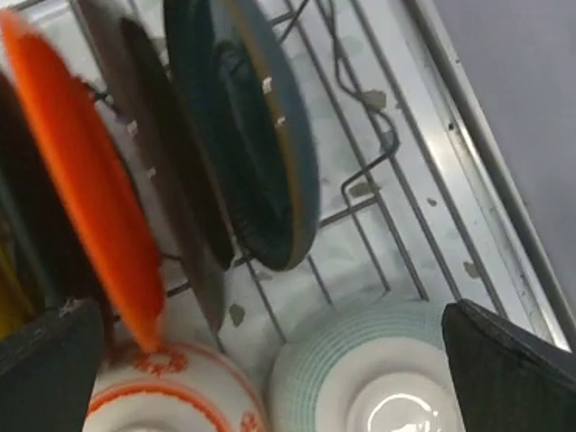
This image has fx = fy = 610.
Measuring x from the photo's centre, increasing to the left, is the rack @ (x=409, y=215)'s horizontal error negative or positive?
Negative
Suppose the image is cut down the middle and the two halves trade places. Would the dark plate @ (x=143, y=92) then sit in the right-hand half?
Yes
